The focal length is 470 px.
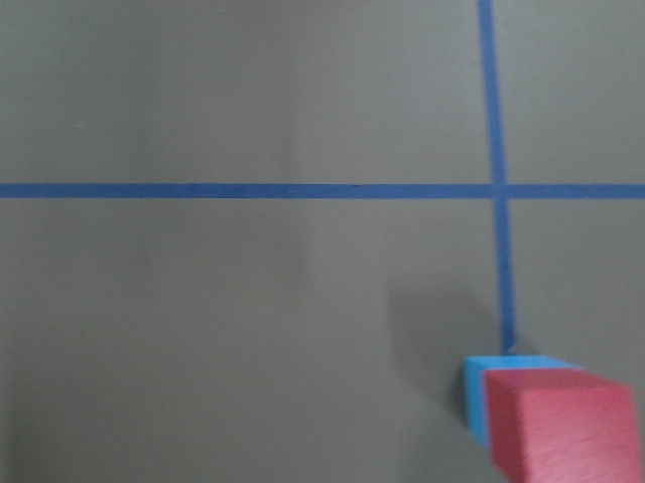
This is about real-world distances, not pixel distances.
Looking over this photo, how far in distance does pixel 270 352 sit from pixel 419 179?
15.1cm

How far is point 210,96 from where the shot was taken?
0.319 m

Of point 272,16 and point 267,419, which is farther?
point 272,16

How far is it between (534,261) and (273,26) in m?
0.236

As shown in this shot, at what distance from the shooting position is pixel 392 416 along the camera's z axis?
0.300m

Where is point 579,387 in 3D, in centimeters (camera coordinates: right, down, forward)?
(11.3, 6.4, 20.5)

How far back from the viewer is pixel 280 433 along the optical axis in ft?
0.984

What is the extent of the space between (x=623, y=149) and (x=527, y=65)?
0.278ft

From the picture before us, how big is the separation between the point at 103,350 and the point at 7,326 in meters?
0.067

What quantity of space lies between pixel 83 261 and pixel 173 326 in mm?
76

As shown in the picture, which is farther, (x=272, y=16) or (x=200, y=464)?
(x=272, y=16)

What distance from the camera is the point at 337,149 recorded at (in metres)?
0.315

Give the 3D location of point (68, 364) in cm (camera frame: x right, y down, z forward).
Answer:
(-16.7, 8.0, 30.6)

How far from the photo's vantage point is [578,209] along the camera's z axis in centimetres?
30.8

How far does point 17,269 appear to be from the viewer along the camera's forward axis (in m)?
0.312

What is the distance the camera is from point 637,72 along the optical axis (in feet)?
1.032

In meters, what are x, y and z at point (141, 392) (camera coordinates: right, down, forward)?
(-0.118, 0.097, 0.304)

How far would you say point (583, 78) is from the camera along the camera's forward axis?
315 millimetres

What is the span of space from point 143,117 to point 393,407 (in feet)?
0.836

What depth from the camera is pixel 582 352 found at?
30.1cm
